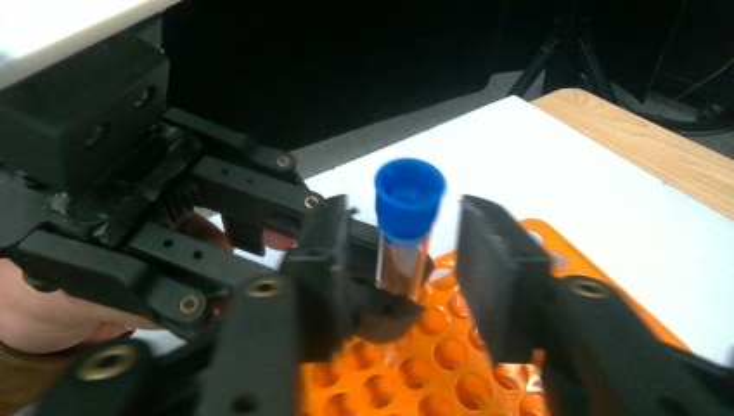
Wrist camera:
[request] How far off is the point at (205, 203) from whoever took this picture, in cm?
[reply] About 15.9 cm.
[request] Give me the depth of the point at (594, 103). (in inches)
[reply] The camera is 18.4 in from the point at (594, 103).
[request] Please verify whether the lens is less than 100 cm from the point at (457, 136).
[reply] yes
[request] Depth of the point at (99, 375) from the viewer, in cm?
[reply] It's about 5.6 cm away.
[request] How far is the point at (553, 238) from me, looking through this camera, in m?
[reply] 0.254 m from the camera.
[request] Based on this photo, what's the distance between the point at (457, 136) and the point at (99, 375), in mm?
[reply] Approximately 418 mm.
